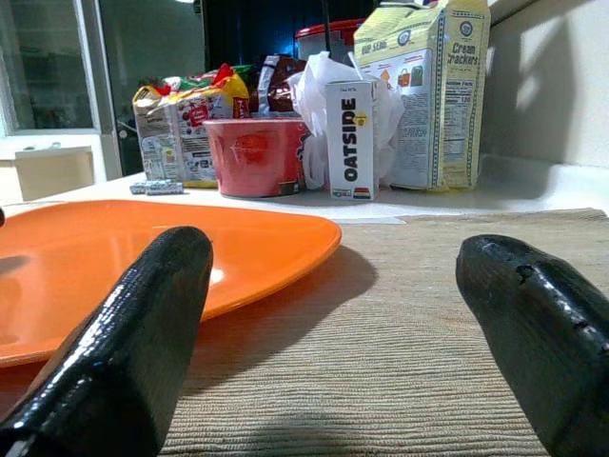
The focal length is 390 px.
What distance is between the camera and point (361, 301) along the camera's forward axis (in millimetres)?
162

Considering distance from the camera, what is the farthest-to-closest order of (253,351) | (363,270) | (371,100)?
(371,100) > (363,270) > (253,351)

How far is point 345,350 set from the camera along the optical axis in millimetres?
126

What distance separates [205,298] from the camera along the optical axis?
9.8 cm

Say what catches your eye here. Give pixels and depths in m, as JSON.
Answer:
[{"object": "crinkled snack bag", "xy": [175, 129], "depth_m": 0.513}]

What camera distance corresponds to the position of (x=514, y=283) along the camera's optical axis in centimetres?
7.5

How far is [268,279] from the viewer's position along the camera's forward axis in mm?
157

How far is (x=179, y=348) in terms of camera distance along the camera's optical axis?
78 mm

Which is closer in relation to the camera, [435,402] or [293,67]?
[435,402]

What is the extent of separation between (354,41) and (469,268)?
470 millimetres

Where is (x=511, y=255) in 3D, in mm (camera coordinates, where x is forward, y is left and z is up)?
(79, -44, -6)

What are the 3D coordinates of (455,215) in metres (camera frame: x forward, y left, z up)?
(0.309, -0.124, 0.007)

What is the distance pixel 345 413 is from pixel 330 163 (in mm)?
328

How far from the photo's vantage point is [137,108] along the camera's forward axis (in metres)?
0.528

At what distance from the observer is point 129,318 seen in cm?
6.2

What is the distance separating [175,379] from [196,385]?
3.7 centimetres

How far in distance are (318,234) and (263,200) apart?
20.8cm
